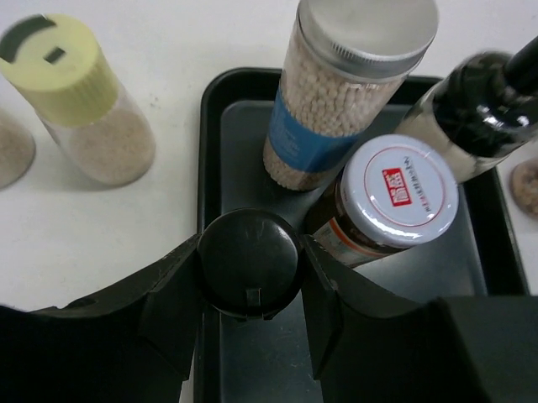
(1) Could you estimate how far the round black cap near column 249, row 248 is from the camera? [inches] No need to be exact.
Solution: 5
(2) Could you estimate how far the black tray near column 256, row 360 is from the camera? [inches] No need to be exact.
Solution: 9
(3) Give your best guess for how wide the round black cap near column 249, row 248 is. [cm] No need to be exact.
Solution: 3
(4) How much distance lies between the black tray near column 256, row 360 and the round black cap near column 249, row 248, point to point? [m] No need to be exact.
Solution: 0.14
